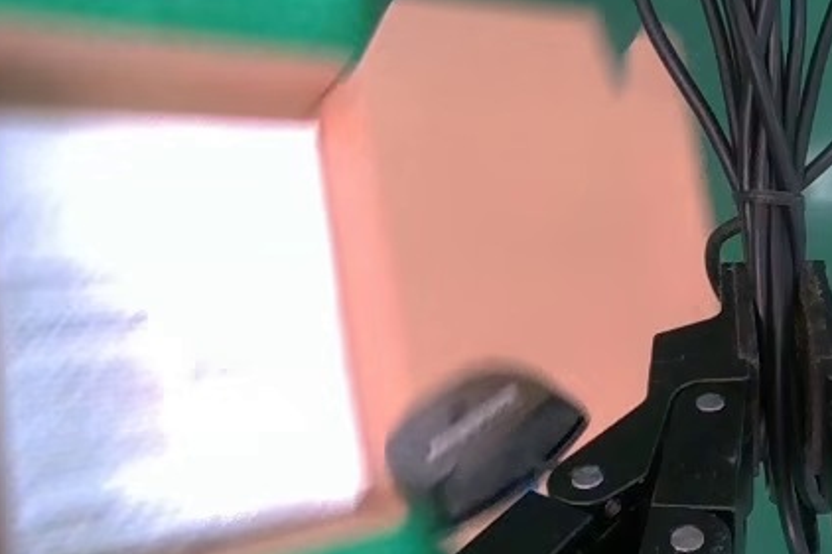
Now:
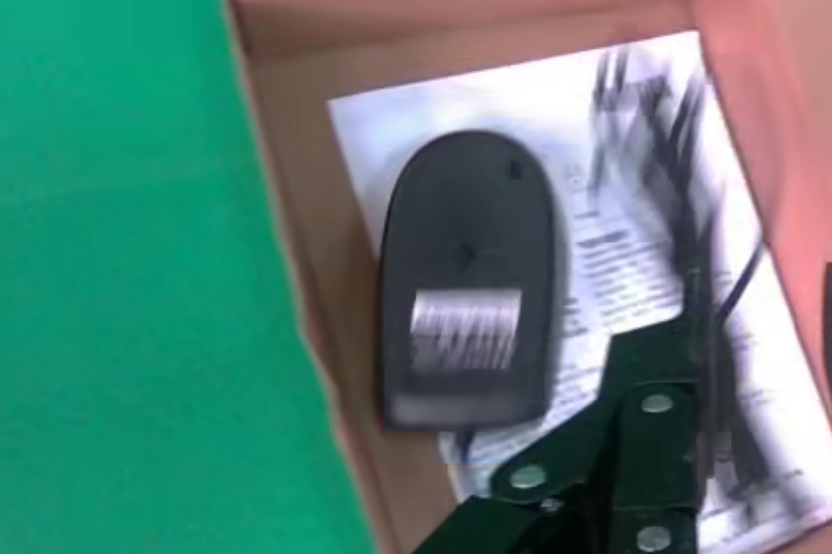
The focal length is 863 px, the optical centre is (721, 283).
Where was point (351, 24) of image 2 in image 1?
[3, 68]
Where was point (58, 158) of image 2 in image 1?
out of view
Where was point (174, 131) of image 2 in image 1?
out of view
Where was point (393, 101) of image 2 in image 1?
[30, 133]
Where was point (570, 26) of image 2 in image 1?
[211, 106]
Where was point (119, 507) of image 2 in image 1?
out of view
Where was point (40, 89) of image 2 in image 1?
out of view
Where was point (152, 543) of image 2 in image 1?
out of view
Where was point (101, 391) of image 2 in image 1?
out of view
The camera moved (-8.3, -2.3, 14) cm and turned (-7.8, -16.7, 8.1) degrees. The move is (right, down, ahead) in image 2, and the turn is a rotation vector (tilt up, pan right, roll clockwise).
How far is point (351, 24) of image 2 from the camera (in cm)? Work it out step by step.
Match in image 1: (3, 68)
Lens distortion: too large to triangulate
Depth by eye ≈ 30.1 cm
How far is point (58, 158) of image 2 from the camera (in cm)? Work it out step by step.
Match in image 1: out of view, so can't triangulate
Depth by eye ≈ 27.4 cm
